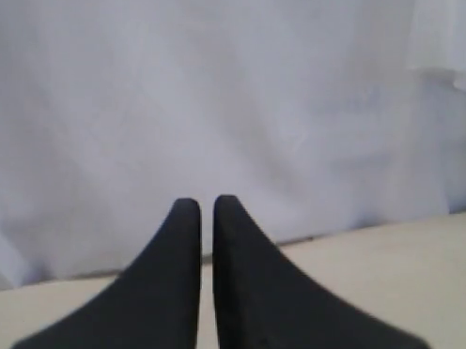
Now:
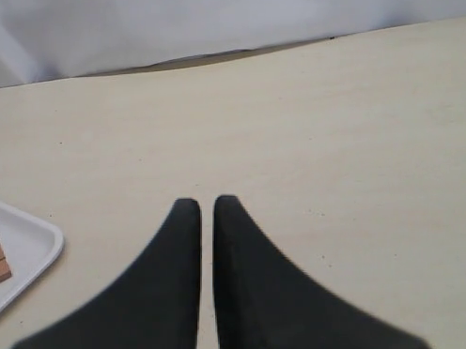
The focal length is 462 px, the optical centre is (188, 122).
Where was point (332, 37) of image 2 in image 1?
[310, 238]
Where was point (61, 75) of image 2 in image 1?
[51, 277]
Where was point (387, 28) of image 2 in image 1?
[360, 228]
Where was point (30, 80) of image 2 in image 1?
[20, 283]
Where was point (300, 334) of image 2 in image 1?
on the gripper
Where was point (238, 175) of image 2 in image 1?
out of view
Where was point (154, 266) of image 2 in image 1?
on the gripper
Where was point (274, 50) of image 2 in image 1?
hidden
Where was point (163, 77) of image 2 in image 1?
hidden
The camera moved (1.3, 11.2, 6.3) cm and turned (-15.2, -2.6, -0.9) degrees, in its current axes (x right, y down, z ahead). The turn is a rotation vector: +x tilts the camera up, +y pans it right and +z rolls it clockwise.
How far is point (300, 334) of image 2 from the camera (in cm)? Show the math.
In image 1: it moves with the camera, so can't triangulate
Depth ≈ 5.7 cm
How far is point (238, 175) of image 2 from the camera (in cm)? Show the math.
In image 1: out of view, so can't triangulate
Depth ≈ 45.3 cm
